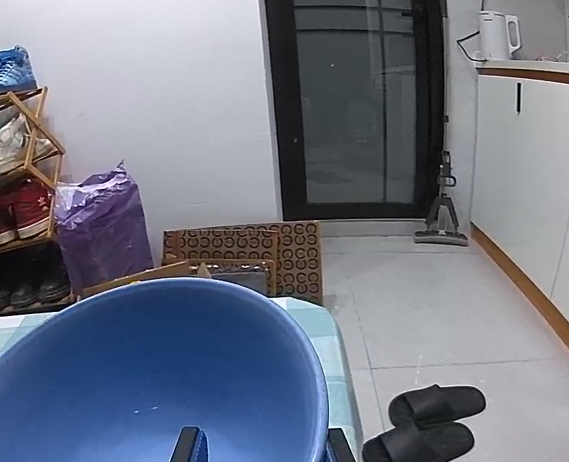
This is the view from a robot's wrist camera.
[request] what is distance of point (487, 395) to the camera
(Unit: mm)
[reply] 946 mm
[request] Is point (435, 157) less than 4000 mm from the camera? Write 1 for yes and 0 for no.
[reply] 1
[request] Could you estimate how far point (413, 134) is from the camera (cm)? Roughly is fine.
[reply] 186 cm
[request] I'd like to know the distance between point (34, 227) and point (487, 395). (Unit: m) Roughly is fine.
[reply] 1.34 m
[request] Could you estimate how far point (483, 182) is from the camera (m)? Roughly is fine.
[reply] 1.77 m
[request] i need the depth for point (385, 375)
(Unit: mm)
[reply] 1050 mm
